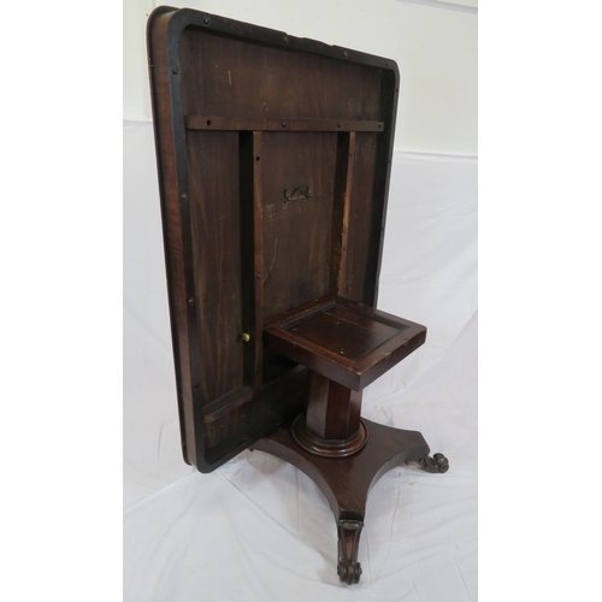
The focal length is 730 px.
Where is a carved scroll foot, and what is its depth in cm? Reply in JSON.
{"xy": [349, 550], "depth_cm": 215.2}
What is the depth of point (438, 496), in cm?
247.5
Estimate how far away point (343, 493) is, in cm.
229.0
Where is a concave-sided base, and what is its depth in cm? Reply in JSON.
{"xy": [354, 477], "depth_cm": 235.2}
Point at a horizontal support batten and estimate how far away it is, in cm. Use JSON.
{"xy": [277, 124], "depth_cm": 201.6}
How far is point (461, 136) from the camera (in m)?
3.13
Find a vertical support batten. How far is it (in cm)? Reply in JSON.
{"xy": [251, 254], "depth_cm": 208.5}
